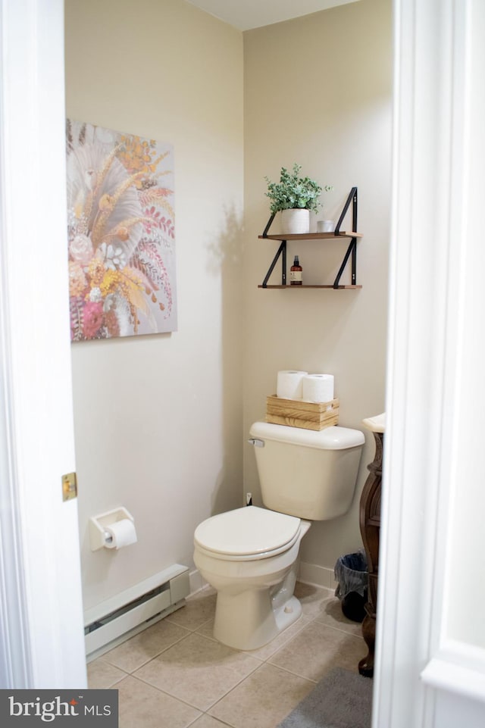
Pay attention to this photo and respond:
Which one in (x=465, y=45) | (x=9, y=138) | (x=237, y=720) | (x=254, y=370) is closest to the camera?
(x=465, y=45)

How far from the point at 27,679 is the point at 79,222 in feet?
4.78

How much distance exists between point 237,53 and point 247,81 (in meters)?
0.13

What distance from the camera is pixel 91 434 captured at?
2322 millimetres

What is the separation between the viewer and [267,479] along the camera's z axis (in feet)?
9.04

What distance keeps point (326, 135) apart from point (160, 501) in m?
1.75

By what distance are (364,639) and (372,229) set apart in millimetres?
1613

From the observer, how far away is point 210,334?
284cm

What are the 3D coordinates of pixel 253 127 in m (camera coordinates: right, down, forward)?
(0.05, -1.11, 2.88)

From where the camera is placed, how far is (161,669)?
229 centimetres

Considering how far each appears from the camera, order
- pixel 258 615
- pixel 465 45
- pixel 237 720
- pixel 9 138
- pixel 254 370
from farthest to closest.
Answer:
1. pixel 254 370
2. pixel 258 615
3. pixel 237 720
4. pixel 9 138
5. pixel 465 45

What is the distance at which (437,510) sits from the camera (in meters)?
0.88

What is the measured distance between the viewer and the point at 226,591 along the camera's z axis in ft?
7.88

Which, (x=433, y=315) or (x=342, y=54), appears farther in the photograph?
(x=342, y=54)

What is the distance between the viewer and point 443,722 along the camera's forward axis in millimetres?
895

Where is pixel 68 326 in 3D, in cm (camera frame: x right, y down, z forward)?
(-37, -8, 130)

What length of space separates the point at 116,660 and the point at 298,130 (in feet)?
7.66

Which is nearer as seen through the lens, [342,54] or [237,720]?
[237,720]

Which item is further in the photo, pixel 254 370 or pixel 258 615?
pixel 254 370

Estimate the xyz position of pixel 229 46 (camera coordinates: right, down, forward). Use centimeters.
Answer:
(-6, -145, 279)

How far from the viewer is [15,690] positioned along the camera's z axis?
1.35 metres

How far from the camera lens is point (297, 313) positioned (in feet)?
9.32

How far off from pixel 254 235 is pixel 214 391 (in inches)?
30.5
